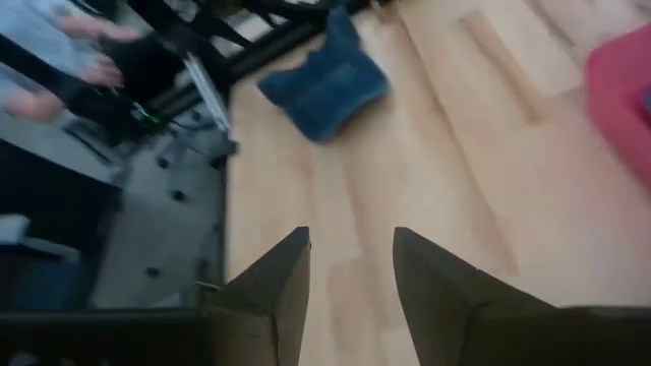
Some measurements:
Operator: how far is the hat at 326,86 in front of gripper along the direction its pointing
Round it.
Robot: 37 cm along the approach axis.
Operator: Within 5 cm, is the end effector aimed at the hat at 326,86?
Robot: Yes
